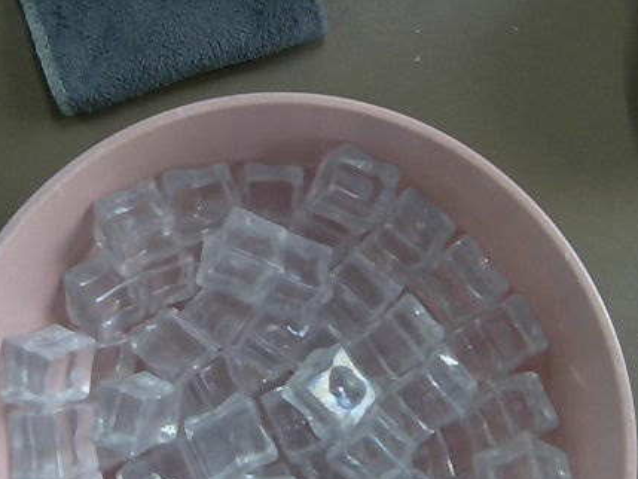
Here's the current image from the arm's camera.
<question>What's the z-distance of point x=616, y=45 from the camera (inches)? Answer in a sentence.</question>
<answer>The picture puts point x=616, y=45 at a depth of 12.4 inches.</answer>
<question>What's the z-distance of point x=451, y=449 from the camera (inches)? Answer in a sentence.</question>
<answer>The picture puts point x=451, y=449 at a depth of 9.3 inches.</answer>
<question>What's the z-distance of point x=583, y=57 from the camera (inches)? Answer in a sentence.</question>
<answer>The picture puts point x=583, y=57 at a depth of 12.3 inches.</answer>
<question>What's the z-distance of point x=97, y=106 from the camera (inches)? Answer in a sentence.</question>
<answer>The picture puts point x=97, y=106 at a depth of 11.5 inches.</answer>
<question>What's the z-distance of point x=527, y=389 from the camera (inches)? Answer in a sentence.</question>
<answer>The picture puts point x=527, y=389 at a depth of 9.0 inches.</answer>
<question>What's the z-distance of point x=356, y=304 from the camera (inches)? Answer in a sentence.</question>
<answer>The picture puts point x=356, y=304 at a depth of 9.5 inches.</answer>
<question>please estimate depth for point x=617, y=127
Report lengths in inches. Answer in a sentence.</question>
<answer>The range from the camera to point x=617, y=127 is 12.2 inches.</answer>
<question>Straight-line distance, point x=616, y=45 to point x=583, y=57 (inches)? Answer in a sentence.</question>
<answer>The direct distance between point x=616, y=45 and point x=583, y=57 works out to 0.6 inches.</answer>
